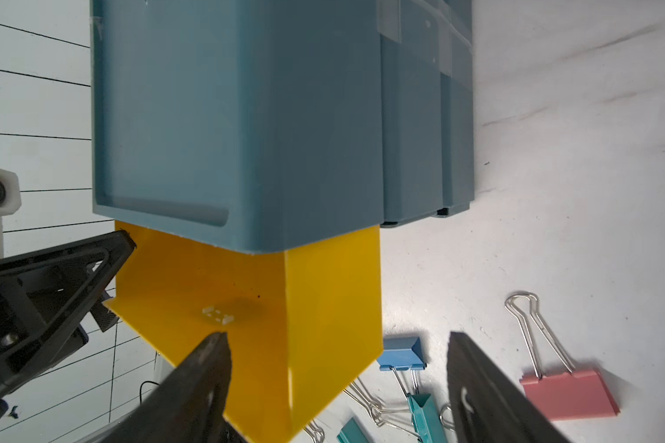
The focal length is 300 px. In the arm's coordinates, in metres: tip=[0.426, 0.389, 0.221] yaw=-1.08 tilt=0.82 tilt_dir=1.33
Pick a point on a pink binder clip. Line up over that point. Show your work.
Pink binder clip: at (572, 395)
Where the gripper would land: (485, 255)
Gap right in the picture ≈ 0.056 m
Gap up in the picture ≈ -0.083 m
Picture right, in the arm's axes = (cos(yaw), sin(yaw)) = (cos(-1.08), sin(-1.08)) = (0.471, -0.882)
Picture up, in the arm's axes = (-sin(yaw), cos(yaw)) = (0.882, 0.471)
Move = gap right × picture right + gap up × picture up = 0.056 × (0.471, -0.882) + (-0.083) × (0.882, 0.471) = (-0.047, -0.088) m
Target = tip + move = (0.426, 0.389) + (-0.047, -0.088) = (0.379, 0.301) m
Length of the move = √((-0.047)² + (-0.088)²) = 0.100 m
Lined up already (within 0.02 m)? 0.100 ≥ 0.02, so no
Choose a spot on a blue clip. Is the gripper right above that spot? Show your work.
Blue clip: at (402, 357)
Where the gripper would land: (485, 255)
Gap right in the picture ≈ -0.073 m
Gap up in the picture ≈ -0.098 m
Picture right, in the arm's axes = (cos(yaw), sin(yaw)) = (cos(-1.08), sin(-1.08)) = (0.471, -0.882)
Picture up, in the arm's axes = (-sin(yaw), cos(yaw)) = (0.882, 0.471)
Move = gap right × picture right + gap up × picture up = -0.073 × (0.471, -0.882) + (-0.098) × (0.882, 0.471) = (-0.121, 0.018) m
Target = tip + move = (0.426, 0.389) + (-0.121, 0.018) = (0.305, 0.407) m
Length of the move = √((-0.121)² + 0.018²) = 0.122 m
Lined up (within 0.02 m)? 0.122 ≥ 0.02, so no
